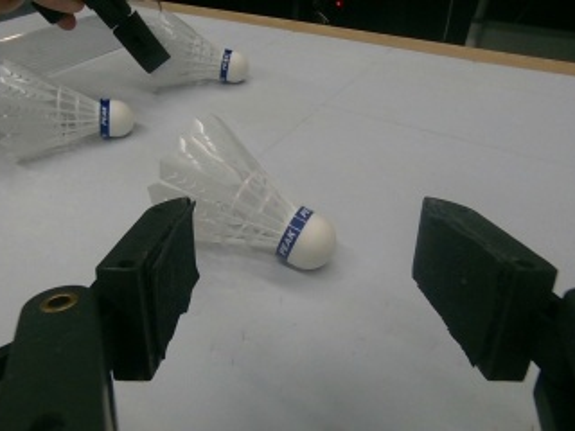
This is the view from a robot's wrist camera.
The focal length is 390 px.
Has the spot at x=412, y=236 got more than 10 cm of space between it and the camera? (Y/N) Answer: Y
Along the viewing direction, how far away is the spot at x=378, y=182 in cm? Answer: 23.0 cm
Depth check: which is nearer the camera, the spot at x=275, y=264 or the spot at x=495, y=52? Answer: The spot at x=275, y=264
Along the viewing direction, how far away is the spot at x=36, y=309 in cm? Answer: 6.2 cm
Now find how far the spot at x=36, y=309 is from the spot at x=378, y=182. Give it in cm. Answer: 19.6 cm
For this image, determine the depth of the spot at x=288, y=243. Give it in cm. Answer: 16.7 cm
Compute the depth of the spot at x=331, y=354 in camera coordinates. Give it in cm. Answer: 14.8 cm
